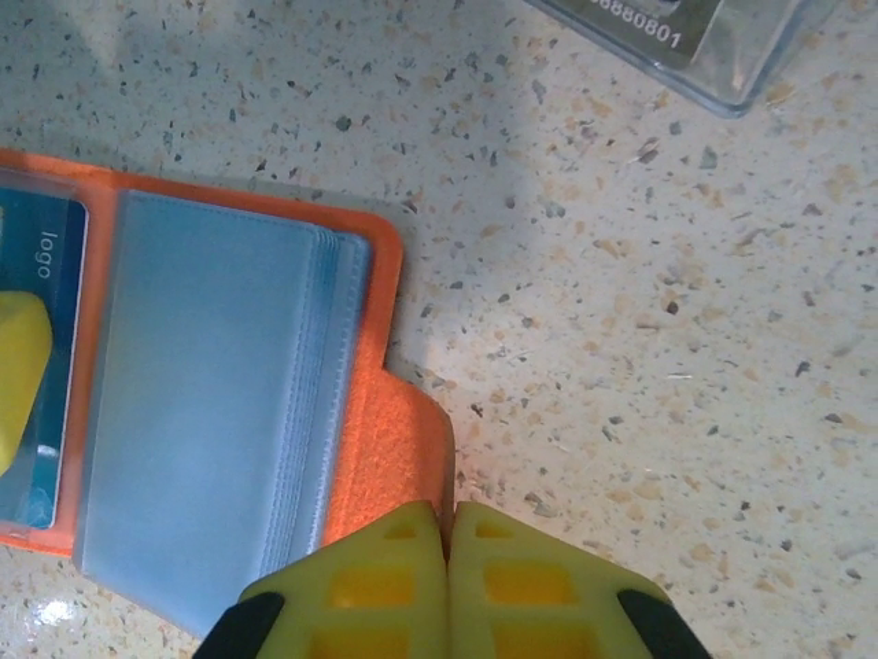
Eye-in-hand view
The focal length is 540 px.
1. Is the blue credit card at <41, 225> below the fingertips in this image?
no
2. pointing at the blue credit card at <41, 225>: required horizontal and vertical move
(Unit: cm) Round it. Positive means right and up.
-10, +4
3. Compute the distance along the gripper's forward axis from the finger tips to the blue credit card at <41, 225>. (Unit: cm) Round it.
6
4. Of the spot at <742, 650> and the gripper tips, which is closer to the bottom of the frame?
the spot at <742, 650>
